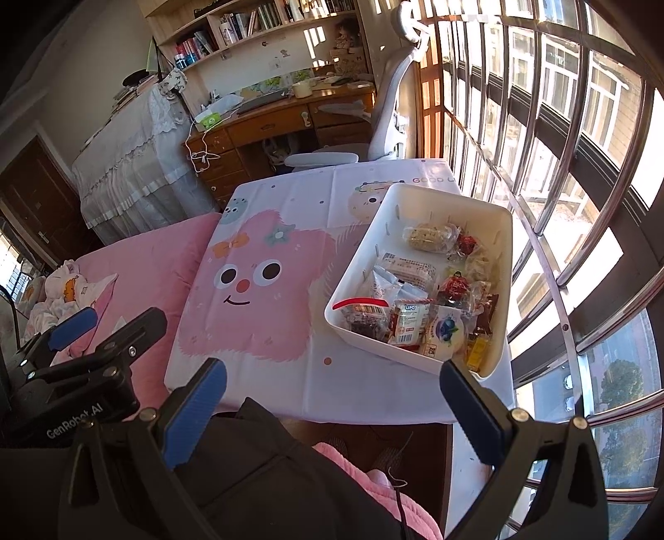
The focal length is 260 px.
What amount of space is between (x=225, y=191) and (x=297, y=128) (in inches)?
27.32

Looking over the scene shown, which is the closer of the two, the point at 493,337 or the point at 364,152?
the point at 493,337

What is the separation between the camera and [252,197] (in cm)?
70.7

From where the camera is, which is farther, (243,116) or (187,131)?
(187,131)

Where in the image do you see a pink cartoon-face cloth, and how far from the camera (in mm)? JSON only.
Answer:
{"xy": [257, 291], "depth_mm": 507}

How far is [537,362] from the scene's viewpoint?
14.98 inches

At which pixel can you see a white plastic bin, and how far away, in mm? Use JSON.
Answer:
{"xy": [419, 200], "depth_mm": 466}

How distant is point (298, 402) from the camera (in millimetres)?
373

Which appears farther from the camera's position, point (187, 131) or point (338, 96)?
point (187, 131)

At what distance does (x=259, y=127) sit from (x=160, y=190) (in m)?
0.865

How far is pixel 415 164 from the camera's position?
0.630 metres

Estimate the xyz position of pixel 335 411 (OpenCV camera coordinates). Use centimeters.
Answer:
(0.4, 19.1, 35.3)

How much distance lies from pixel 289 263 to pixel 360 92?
40.08 inches

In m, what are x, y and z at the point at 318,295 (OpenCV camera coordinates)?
(-0.026, 0.018, 0.470)

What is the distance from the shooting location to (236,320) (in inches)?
18.97

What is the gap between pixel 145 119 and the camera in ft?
3.377

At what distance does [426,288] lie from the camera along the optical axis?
0.382 metres

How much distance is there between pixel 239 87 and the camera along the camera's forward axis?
1.318 meters

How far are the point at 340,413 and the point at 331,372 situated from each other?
69 mm
